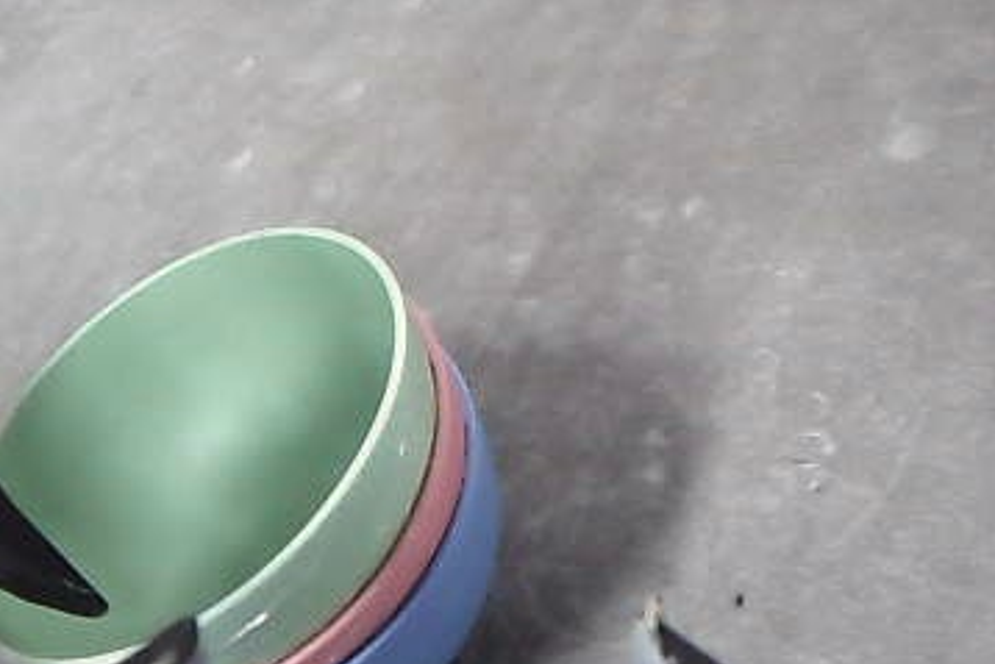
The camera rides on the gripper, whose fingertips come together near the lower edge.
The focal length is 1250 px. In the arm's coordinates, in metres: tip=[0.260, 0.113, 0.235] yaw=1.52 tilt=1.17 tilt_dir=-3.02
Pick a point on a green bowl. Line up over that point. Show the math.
Green bowl: pixel (218, 426)
Spot straight below the gripper: below the picture
Offset right in the picture ~ -0.134 m
Offset up in the picture ~ 0.209 m
Picture right, in the arm's axes = (cos(yaw), sin(yaw)) = (cos(1.52), sin(1.52)) = (0.051, 0.999)
Picture up, in the arm's axes = (-sin(yaw), cos(yaw)) = (-0.999, 0.051)
Move = offset right * picture right + offset up * picture up = -0.134 * (0.051, 0.999) + 0.209 * (-0.999, 0.051) = (-0.216, -0.123) m
Target = tip + move = (0.260, 0.113) + (-0.216, -0.123) = (0.044, -0.010) m
Distance to move = sqrt((-0.216)**2 + (-0.123)**2) = 0.249 m
Lined up before moving (within 0.02 m)? 0.249 >= 0.02, so no
